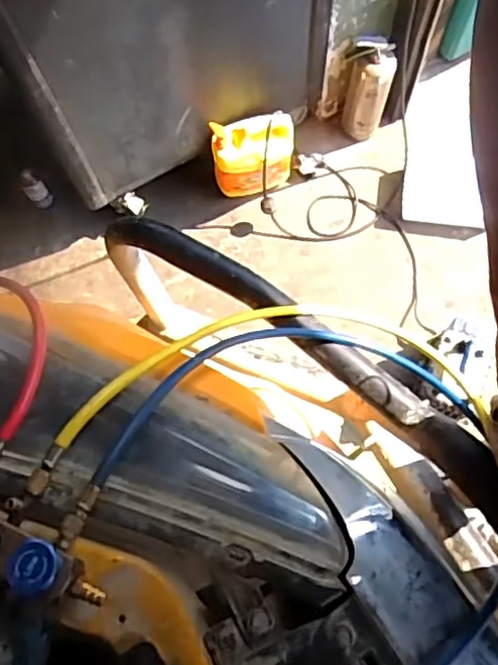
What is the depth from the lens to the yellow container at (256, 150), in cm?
162.2
